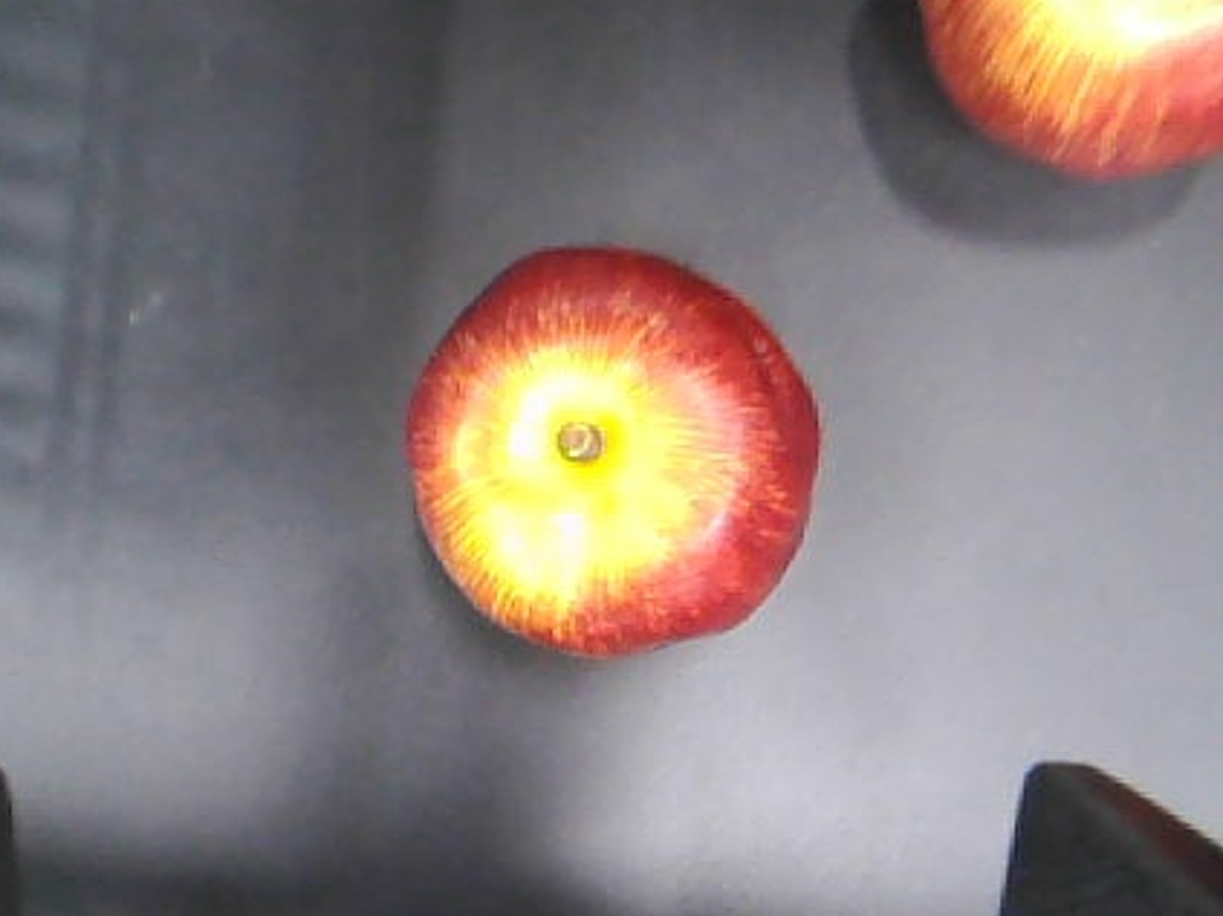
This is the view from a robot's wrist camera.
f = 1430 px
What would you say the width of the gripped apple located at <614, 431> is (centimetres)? 7.0
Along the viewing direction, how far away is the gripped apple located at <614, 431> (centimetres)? 23.2
